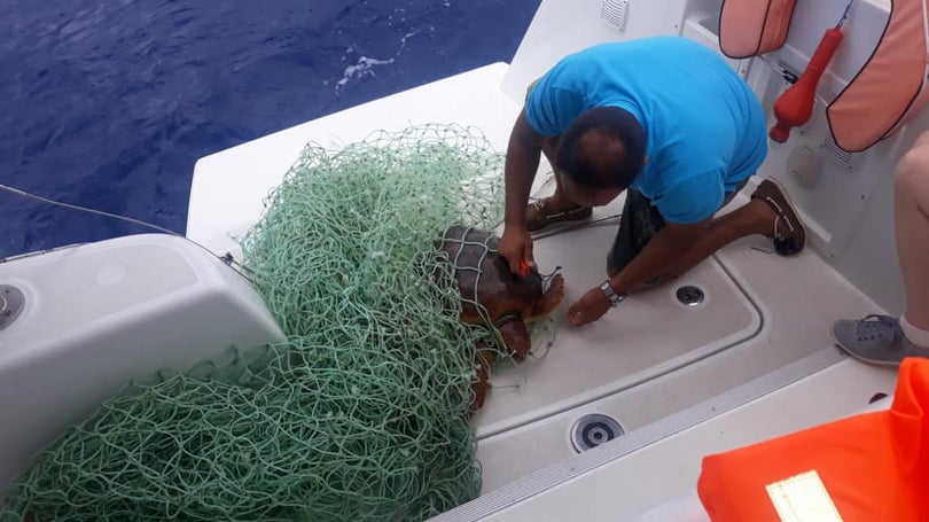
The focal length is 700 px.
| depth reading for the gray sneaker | 1.8 m. |
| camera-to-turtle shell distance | 2.1 m. |
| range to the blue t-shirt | 1.8 m. |
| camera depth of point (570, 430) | 2.0 m. |
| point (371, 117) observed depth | 3.0 m. |
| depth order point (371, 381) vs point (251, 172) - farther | Point (251, 172). |
